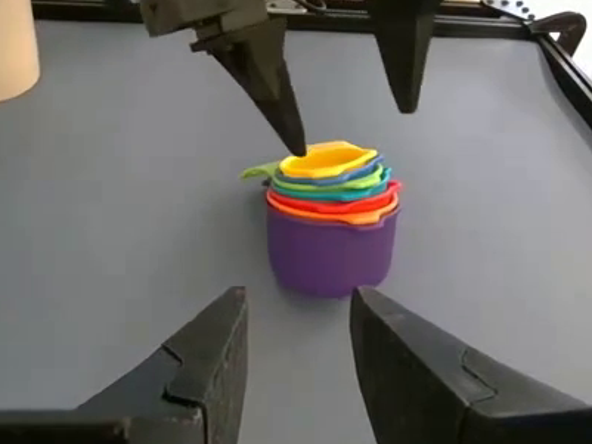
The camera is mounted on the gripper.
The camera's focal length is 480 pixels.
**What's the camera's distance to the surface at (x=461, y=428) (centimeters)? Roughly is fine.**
Roughly 6 cm.

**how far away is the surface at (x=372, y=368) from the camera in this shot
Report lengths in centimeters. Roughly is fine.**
Roughly 9 cm.

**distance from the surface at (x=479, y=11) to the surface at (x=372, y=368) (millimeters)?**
Roughly 651 mm.

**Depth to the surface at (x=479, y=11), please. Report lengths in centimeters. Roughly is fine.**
Roughly 63 cm.

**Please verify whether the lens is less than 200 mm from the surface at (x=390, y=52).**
No.

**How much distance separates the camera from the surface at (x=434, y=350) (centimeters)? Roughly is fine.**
Roughly 8 cm.

